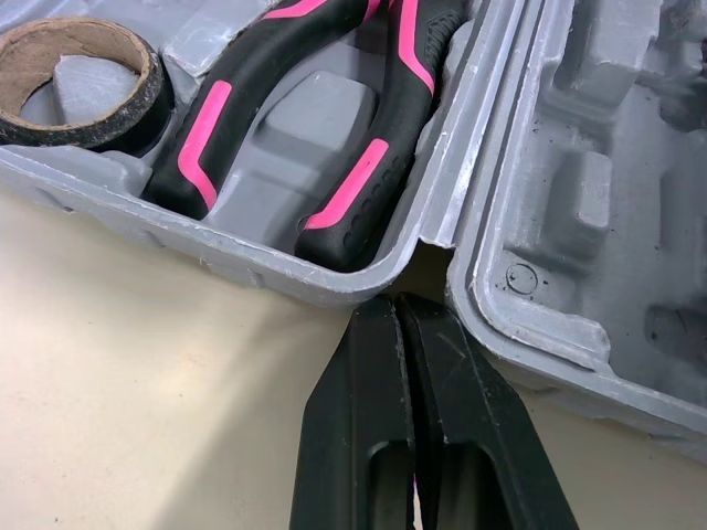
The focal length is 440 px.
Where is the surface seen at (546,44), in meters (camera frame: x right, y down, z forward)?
(0.047, -0.054, 0.107)

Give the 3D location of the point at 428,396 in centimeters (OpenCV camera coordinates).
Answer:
(1.0, 1.9, 6.2)

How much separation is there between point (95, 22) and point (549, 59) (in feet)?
0.355

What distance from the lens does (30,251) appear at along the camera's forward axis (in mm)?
105

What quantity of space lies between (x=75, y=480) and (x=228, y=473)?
0.031m

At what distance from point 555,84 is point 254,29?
8.4 cm

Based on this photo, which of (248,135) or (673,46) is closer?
(248,135)

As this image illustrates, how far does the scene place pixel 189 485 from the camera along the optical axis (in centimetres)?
8.8

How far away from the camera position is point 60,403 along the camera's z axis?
93mm

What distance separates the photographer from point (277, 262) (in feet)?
0.248

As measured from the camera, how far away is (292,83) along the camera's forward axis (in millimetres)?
115

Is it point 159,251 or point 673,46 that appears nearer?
point 159,251

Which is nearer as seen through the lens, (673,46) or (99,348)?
(99,348)

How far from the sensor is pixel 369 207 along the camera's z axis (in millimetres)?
89

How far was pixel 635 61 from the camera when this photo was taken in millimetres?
116

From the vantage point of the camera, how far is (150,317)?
0.102 metres

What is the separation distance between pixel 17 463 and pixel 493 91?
12.8 cm

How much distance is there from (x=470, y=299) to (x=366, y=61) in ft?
0.265

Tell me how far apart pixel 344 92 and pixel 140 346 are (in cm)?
7.9

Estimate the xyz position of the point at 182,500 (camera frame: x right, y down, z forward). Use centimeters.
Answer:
(-3.5, 4.8, 8.7)

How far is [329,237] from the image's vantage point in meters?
0.084
